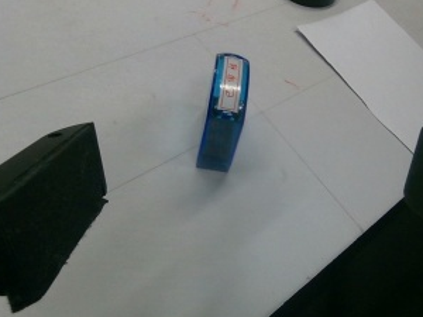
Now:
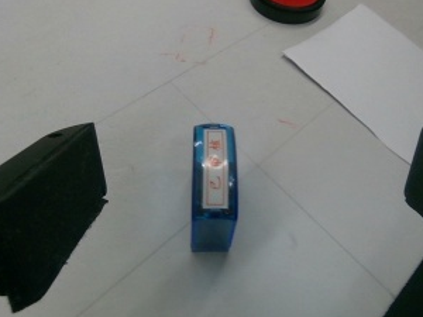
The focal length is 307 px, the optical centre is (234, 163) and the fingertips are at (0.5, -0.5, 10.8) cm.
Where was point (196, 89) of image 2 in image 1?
[216, 44]
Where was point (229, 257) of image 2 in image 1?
[227, 177]
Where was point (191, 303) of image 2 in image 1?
[190, 206]
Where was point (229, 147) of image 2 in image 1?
[243, 75]
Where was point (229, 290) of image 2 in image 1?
[223, 203]
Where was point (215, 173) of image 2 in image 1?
[230, 86]
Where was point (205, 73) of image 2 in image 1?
[225, 33]
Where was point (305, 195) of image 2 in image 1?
[299, 141]
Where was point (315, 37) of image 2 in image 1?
[327, 20]
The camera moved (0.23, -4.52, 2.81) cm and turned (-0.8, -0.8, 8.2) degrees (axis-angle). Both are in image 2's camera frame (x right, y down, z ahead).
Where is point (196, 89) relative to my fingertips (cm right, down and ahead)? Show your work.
Match in image 1: (216, 44)
Lens distortion: small
With the camera's turn undone = (216, 44) rotated by (0.8, 0.8, -8.2) degrees = (203, 43)
Disparity in y = 43 - 89 = -46 px
Pixels from centre = 43 - 163 = -120 px
Depth = (focal length × move down - pixels from centre × move ahead) / disparity = (307 × (-4.52) - (-120) × 2.81) / (-46) = (-1387.64 - (-337.2)) / (-46) = -1050.44 / (-46) = 22.8 cm
Right of the camera = (x - centre x) × depth / focal length = (196 - 234) × 22.8 / 307 = -2.8 cm
Down from the camera = (y - centre y) × depth / focal length = (89 - 163) × 22.8 / 307 = -5.5 cm
Offset = (right, down, depth) - fingertips = (-2.8, -5.5, 22.8) - (0.5, -0.5, 10.8) = (-3.3, -5.0, 12.0) cm
If I closed now, would that point be between the fingertips? no
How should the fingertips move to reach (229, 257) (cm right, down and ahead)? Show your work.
Match in image 1: (227, 177)
Lens distortion: small
With the camera's turn undone = (227, 177) rotated by (0.8, 0.8, -8.2) degrees = (233, 173)
Disparity in y = 173 - 257 = -84 px
Pixels from centre = 173 - 163 = 10 px
Depth = (focal length × move down - pixels from centre × move ahead) / disparity = (307 × (-4.52) - 10 × 2.81) / (-84) = (-1387.64 - 28.1) / (-84) = -1415.74 / (-84) = 16.9 cm
Right of the camera = (x - centre x) × depth / focal length = (229 - 234) × 16.9 / 307 = -0.3 cm
Down from the camera = (y - centre y) × depth / focal length = (257 - 163) × 16.9 / 307 = 5.2 cm
Offset = (right, down, depth) - fingertips = (-0.3, 5.2, 16.9) - (0.5, -0.5, 10.8) = (-0.8, 5.7, 6.1) cm
If I closed now, would that point be between the fingertips? no
